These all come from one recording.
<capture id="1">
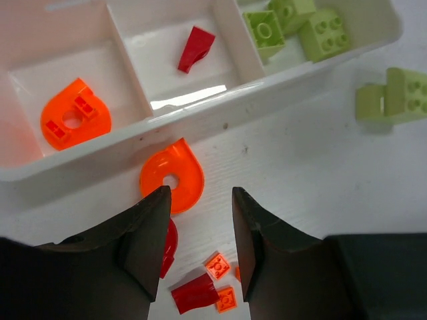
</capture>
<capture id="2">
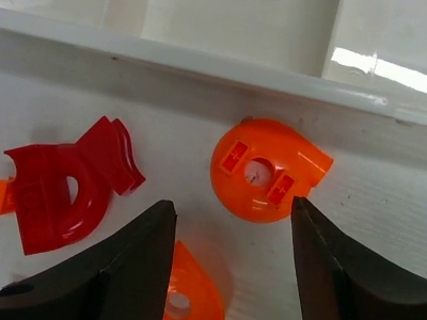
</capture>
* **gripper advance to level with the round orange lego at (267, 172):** 3.4 centimetres
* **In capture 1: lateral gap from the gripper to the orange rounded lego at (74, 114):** 9.1 centimetres to the left
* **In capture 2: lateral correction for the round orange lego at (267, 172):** right
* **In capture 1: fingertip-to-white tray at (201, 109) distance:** 4.8 centimetres
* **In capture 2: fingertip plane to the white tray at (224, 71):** 2.4 centimetres
